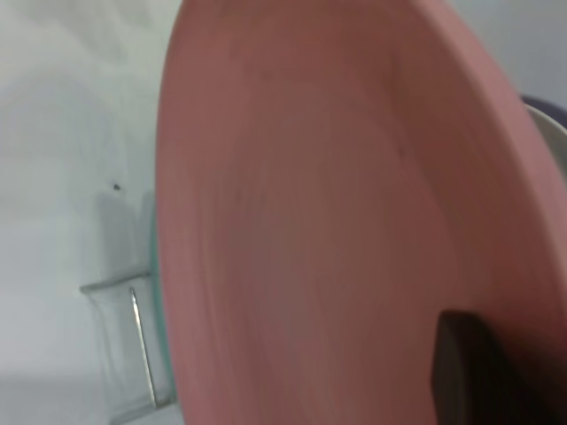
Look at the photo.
Is it the spot at pixel 520,24 or the spot at pixel 66,67 that's closer to the camera? Return JSON.
Answer: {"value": "spot at pixel 66,67"}
Is it the spot at pixel 24,272 or the spot at pixel 126,151 that's closer to the camera? Return JSON.
Answer: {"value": "spot at pixel 24,272"}
I'd like the distance from the camera to the spot at pixel 61,171. Use centimeters. Return JSON.
Answer: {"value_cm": 36.7}
What's the z-distance of the spot at pixel 108,48 from the camera, in centimeters? Return JSON.
Answer: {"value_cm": 40.7}
Give me the range from the camera to the spot at pixel 50,104. Use centimeters. Return JSON.
Answer: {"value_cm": 37.6}
How much distance lies between the spot at pixel 520,24 and the spot at pixel 24,272, point to point, in centimeters? Return JSON.
Answer: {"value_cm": 48.6}
